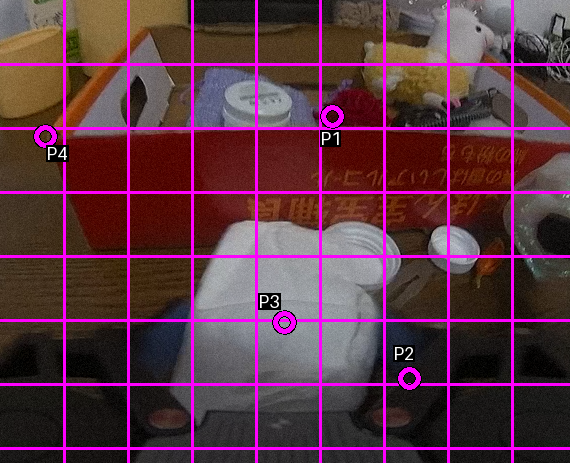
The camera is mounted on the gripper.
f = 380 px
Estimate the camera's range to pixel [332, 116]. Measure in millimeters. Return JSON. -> {"answer_mm": 271}
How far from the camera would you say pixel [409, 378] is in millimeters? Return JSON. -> {"answer_mm": 74}
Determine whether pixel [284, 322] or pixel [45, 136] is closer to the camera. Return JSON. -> {"answer": "pixel [284, 322]"}
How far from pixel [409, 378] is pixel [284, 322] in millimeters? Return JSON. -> {"answer_mm": 63}
